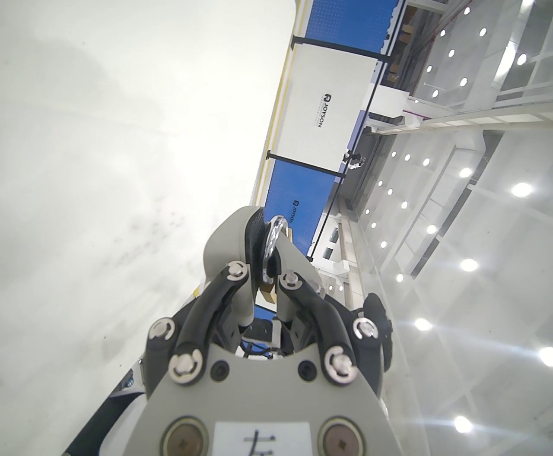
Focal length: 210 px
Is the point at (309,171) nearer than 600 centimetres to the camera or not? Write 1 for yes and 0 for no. 1
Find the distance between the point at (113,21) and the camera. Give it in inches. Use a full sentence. In this image, the depth of the point at (113,21) is roughly 4.7 inches.
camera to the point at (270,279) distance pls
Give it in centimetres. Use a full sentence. The camera sees the point at (270,279) at a depth of 12.0 centimetres.
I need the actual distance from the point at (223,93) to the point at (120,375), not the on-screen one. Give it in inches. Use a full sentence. From the point at (223,93) to the point at (120,375) it is 16.8 inches.
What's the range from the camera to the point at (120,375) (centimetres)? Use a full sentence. The point at (120,375) sits 28.4 centimetres from the camera.
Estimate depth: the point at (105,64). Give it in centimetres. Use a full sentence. Relative to the camera, the point at (105,64) sits at a depth of 12.6 centimetres.
